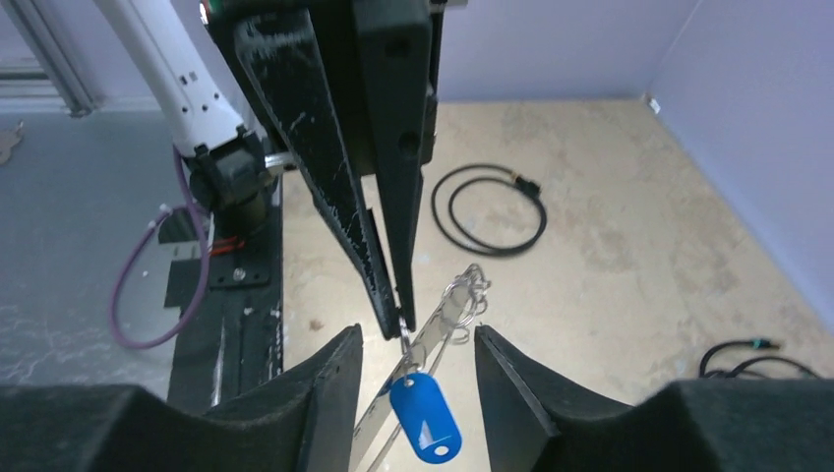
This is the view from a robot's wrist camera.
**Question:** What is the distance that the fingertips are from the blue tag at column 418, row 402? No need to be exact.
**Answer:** 0.05 m

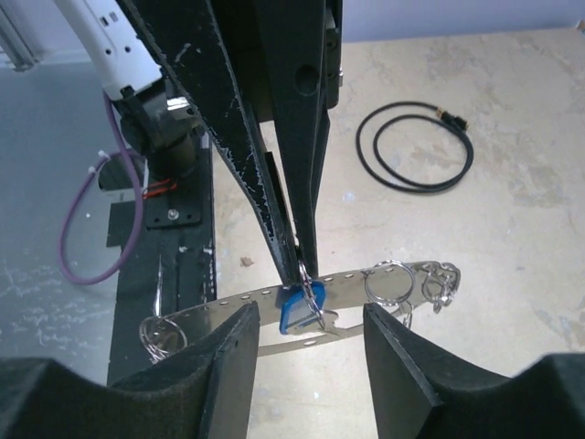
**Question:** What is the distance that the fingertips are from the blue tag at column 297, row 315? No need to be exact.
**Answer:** 0.03 m

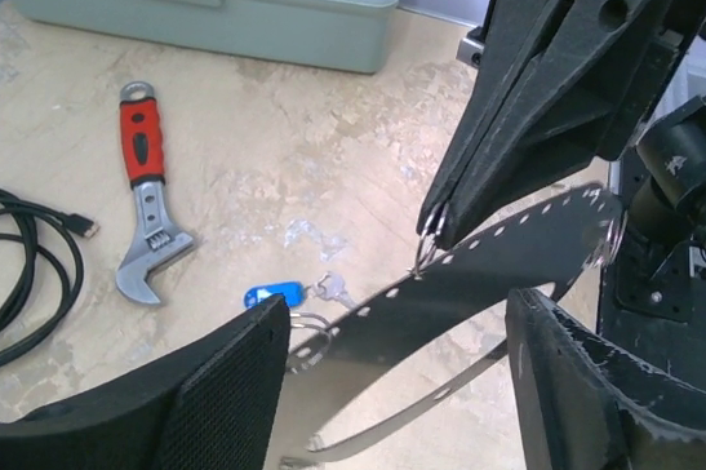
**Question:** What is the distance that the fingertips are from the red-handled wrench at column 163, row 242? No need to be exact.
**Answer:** 0.39 m

